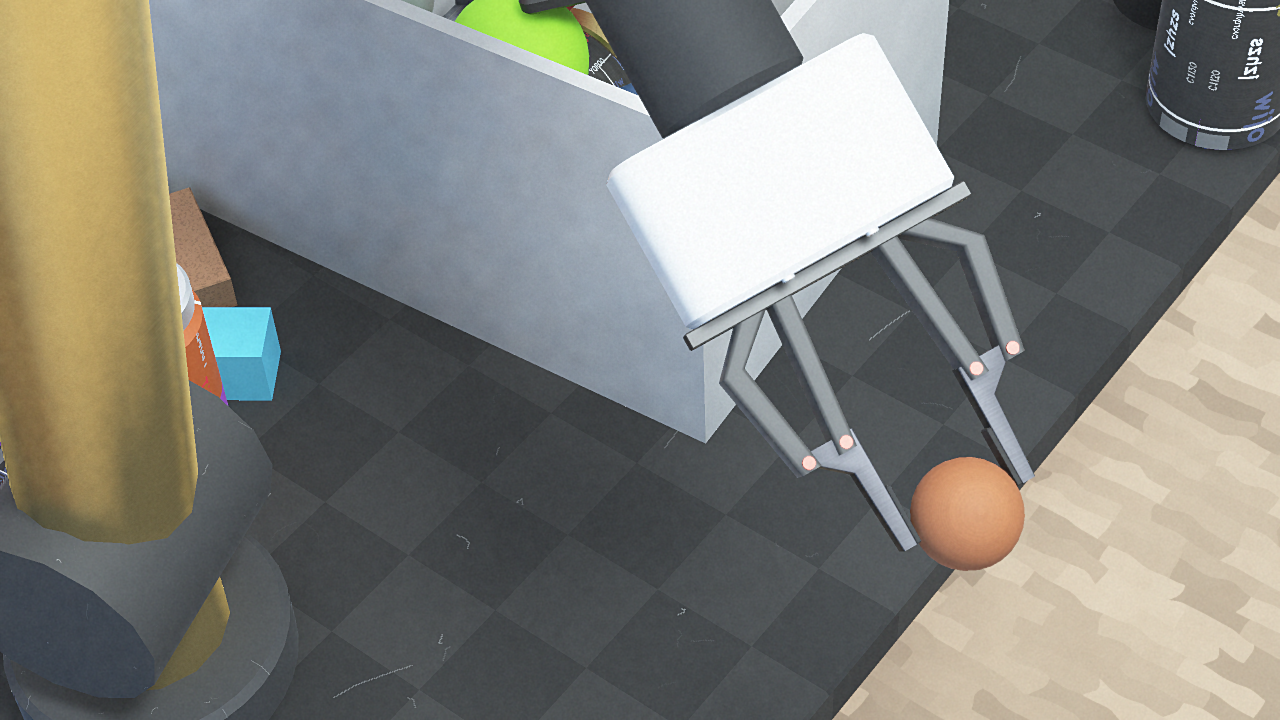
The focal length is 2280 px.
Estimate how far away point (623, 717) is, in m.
1.08
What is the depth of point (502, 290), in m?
1.20
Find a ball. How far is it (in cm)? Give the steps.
Location: (967, 513)
Endpoints: (950, 460), (985, 567)
Size in the image = sqrt((985 - 950)**2 + (567 - 460)**2) = 113 px
Physical size ~ 3.9 cm
Depth = focal length * physical size / size in the image = 2280 * 3.9 / 113 = 78.7 cm
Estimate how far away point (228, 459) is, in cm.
102.3
